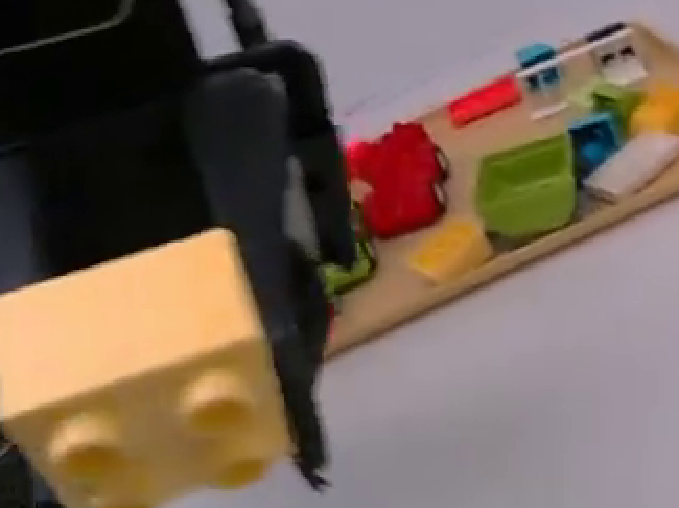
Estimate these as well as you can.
Relative to my fingers, the light yellow block at pixel (138,385) is on my left.
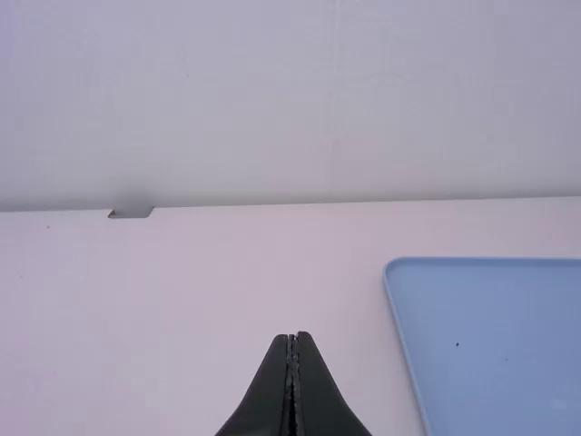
Relative to my fingers, the blue tray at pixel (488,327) is on my right.
